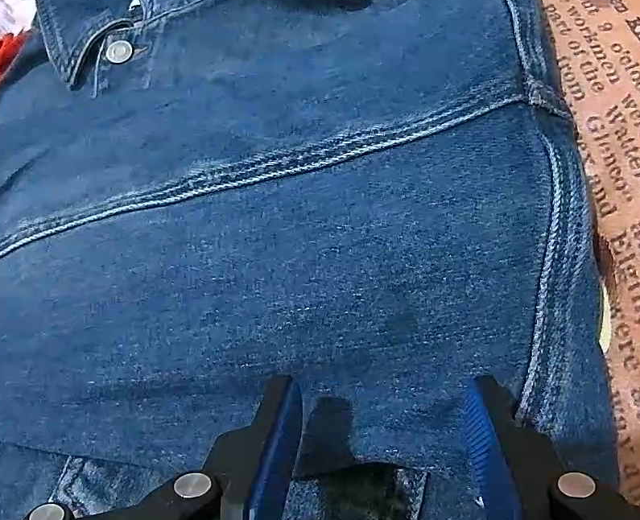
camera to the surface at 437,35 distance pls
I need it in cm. Roughly 18 centimetres.
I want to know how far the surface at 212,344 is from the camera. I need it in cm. It's 15 centimetres away.
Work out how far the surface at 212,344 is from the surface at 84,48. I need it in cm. Just about 23 centimetres.
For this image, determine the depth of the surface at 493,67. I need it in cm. About 16 centimetres.
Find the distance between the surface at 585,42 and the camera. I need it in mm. About 171 millimetres from the camera.
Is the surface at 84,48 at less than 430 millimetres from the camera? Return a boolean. true
